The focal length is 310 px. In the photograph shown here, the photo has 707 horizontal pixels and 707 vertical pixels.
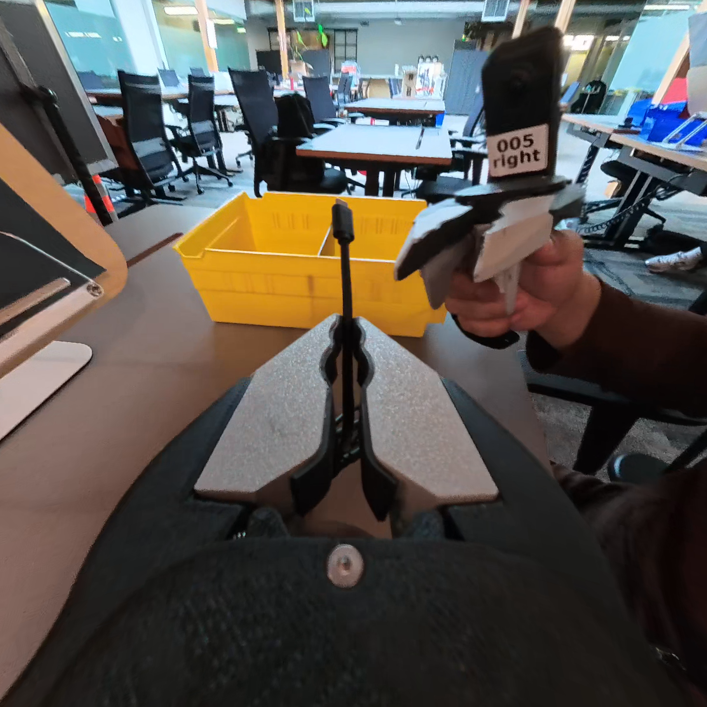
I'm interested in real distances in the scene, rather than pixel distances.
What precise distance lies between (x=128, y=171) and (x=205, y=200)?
1.04 m

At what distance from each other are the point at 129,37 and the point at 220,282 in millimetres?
7530

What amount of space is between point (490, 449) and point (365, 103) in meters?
3.22

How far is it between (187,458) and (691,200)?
548.8 centimetres

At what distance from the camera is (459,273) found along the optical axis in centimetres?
23.9

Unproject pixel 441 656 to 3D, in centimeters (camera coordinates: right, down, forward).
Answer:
(1.1, 4.0, 4.2)

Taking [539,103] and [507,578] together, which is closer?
[507,578]

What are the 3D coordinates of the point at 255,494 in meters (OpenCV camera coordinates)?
(-0.020, 0.029, 0.064)

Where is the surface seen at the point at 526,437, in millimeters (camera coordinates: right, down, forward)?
(154, 74, 284)

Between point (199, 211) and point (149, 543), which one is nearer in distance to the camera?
point (149, 543)

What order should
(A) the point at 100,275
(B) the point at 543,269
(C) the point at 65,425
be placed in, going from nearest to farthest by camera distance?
(B) the point at 543,269 < (C) the point at 65,425 < (A) the point at 100,275

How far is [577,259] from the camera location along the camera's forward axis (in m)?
0.23

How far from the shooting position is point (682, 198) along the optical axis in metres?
3.62

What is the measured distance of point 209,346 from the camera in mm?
361

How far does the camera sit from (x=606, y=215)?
301.4 centimetres

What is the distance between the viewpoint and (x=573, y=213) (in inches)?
6.89

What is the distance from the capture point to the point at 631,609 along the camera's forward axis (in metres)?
0.25

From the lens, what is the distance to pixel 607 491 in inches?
14.97

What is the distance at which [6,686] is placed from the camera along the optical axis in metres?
0.16

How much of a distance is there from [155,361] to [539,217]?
36.8 centimetres

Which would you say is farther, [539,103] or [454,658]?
[539,103]

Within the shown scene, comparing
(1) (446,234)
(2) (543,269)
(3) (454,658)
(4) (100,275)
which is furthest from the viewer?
(4) (100,275)

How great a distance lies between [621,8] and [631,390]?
8.25m
